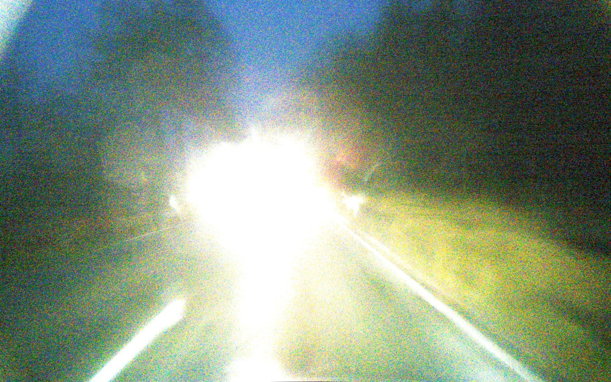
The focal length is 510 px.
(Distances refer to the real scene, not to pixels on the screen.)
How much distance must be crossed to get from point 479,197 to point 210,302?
16291 millimetres

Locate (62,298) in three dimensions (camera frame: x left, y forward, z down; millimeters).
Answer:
(3513, 7277, 1485)

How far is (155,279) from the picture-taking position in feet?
29.0

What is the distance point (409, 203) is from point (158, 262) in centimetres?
1946

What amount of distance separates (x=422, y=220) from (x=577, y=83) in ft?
22.4

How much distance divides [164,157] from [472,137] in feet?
78.4

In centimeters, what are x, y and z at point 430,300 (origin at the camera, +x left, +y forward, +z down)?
(-173, 742, 155)

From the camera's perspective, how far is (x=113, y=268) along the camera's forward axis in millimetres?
9968

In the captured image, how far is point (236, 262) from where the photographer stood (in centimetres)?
1070

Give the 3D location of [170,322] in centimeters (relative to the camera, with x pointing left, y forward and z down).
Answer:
(167, 612, 153)

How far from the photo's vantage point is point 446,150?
25634 mm

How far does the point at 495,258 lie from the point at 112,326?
24.2ft

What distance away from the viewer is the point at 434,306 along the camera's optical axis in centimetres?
740

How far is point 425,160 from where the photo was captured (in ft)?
96.8

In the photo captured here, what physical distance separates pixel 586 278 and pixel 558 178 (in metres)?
7.42

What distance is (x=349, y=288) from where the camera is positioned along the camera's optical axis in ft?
26.4

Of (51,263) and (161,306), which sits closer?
(161,306)

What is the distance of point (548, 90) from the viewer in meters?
14.4

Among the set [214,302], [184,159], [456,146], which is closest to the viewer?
[214,302]

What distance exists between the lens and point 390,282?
28.2ft

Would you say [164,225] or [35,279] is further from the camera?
[164,225]

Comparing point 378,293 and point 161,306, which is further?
point 378,293

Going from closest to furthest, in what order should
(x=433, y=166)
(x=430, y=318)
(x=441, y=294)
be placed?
(x=430, y=318) → (x=441, y=294) → (x=433, y=166)
